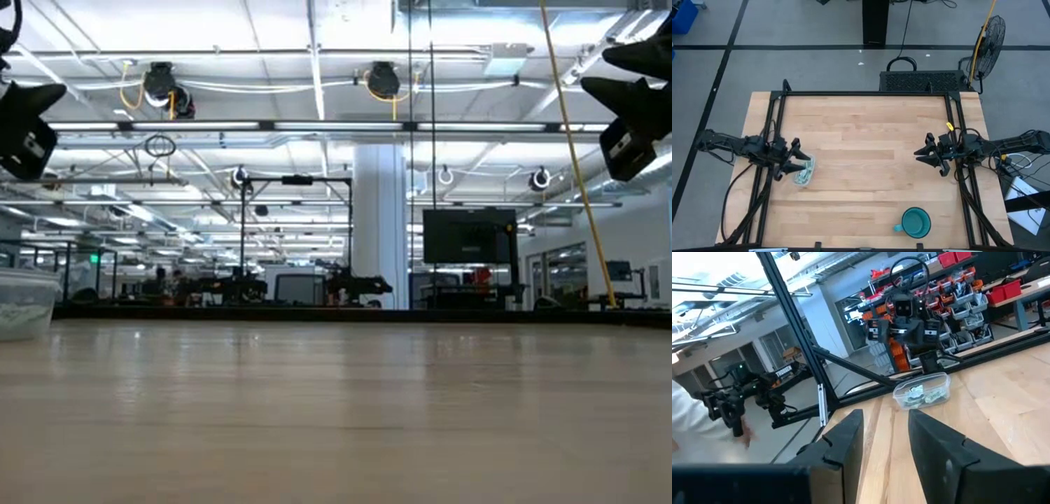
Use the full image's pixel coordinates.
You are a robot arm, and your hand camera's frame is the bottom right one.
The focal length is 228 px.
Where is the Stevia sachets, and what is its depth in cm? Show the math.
Position in the image: (919, 395)
Edge pixels: (905, 399), (944, 390)
Span in the image = √((944 - 905)² + (399 - 390)²) = 40 px
Actual span ≈ 9.7 cm
Depth = focal length · actual span / span in the image = 228 · 9.7 / 40 = 55.3 cm
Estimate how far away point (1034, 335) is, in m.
0.668
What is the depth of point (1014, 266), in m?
3.317
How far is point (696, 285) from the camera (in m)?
3.746
